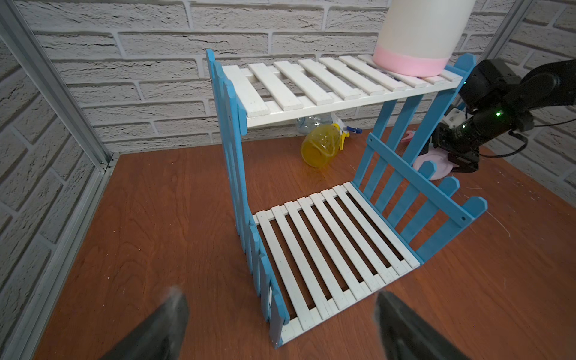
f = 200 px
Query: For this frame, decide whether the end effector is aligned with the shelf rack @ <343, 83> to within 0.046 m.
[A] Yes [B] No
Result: [B] No
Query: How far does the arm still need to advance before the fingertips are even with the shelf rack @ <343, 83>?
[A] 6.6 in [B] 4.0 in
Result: [A] 6.6 in
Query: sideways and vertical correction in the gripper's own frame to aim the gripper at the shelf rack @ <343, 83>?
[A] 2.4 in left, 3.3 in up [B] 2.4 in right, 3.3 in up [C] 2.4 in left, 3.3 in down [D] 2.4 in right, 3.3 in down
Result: [B] 2.4 in right, 3.3 in up
